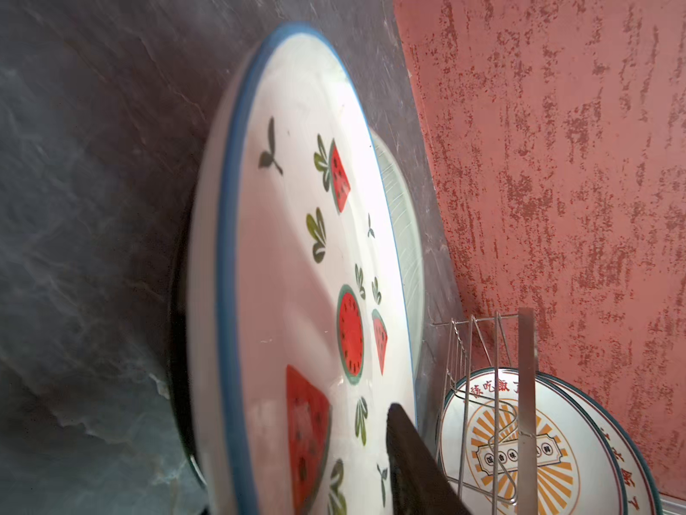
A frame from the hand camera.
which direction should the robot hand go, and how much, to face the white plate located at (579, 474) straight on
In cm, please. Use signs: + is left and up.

-26.3, -24.4

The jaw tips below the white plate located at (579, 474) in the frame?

No.

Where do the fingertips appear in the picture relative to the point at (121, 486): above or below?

Above.

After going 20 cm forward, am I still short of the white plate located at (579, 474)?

No.

